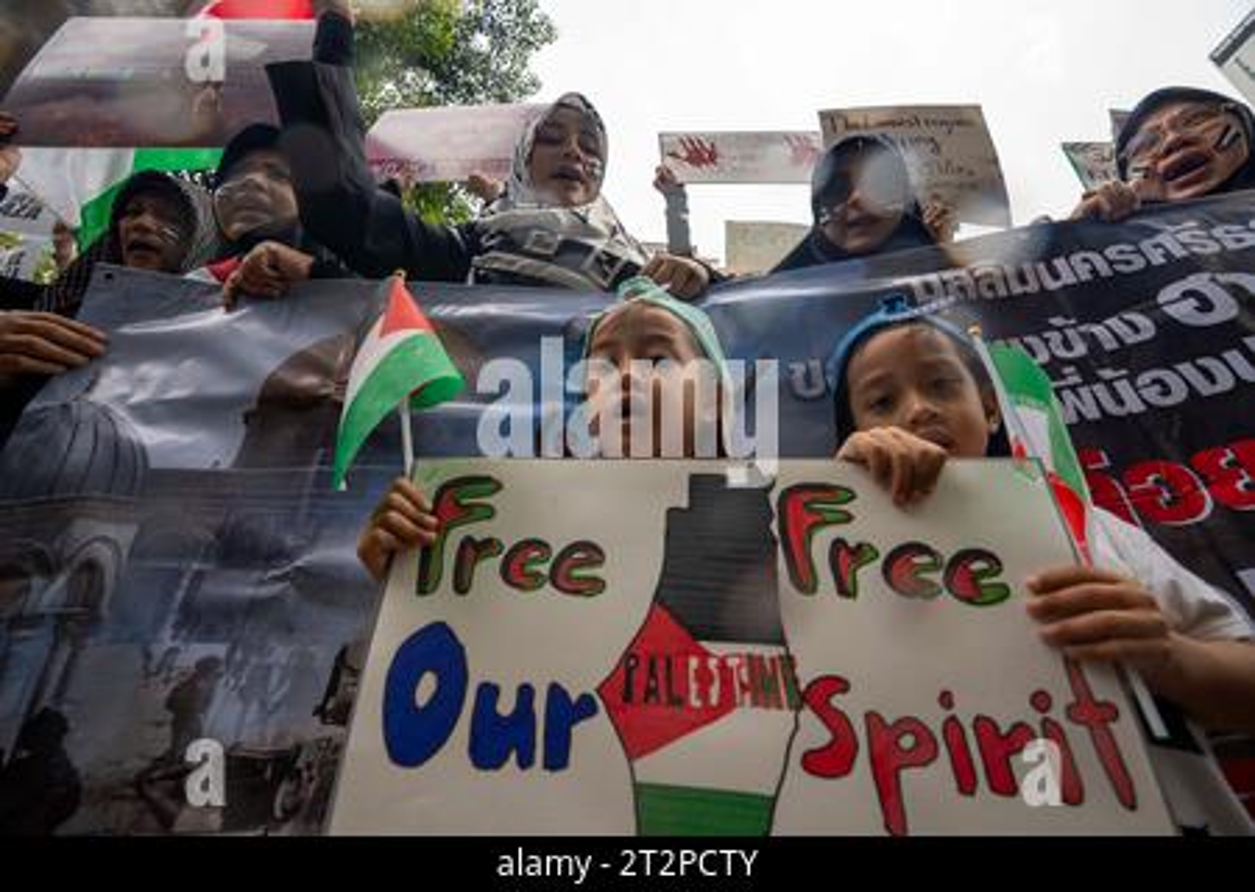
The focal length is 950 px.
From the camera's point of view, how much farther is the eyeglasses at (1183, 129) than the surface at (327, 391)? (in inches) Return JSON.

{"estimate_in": 9.7}

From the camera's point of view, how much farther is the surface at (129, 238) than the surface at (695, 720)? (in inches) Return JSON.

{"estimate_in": 24.2}

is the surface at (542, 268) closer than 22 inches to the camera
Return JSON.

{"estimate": false}

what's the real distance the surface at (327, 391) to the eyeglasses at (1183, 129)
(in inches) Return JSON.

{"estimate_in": 37.6}

